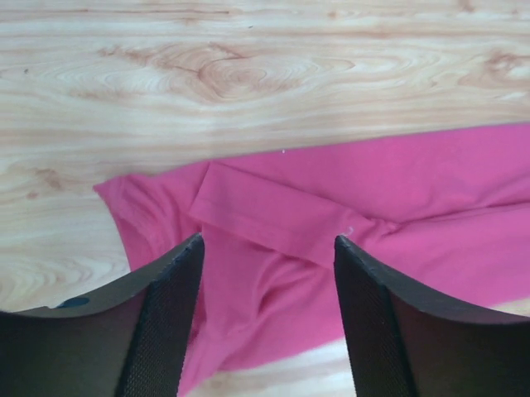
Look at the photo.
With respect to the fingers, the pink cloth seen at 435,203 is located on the right.
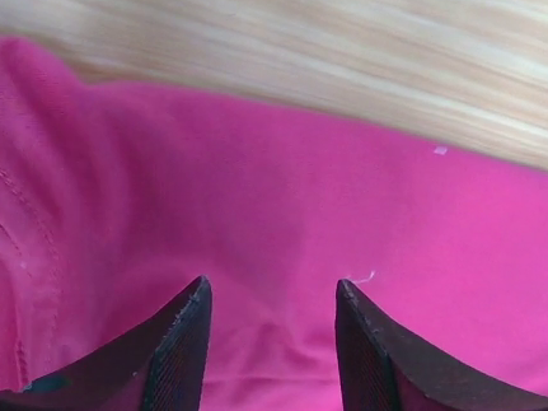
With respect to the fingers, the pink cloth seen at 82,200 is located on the left.
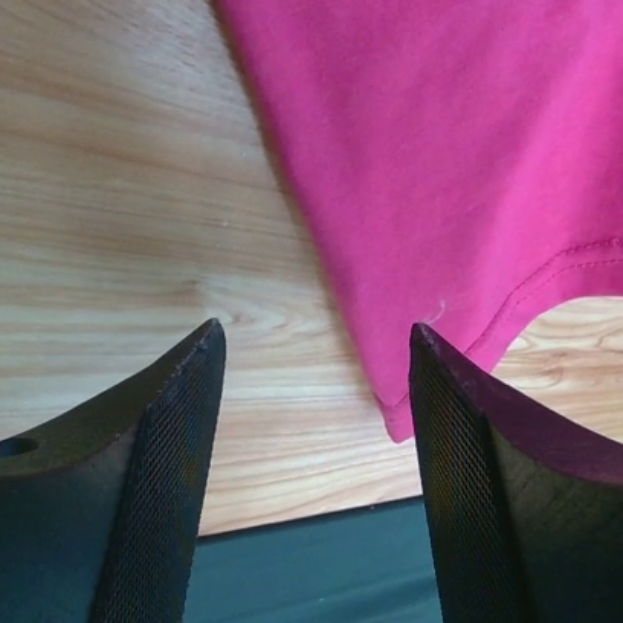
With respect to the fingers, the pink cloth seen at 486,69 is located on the right.
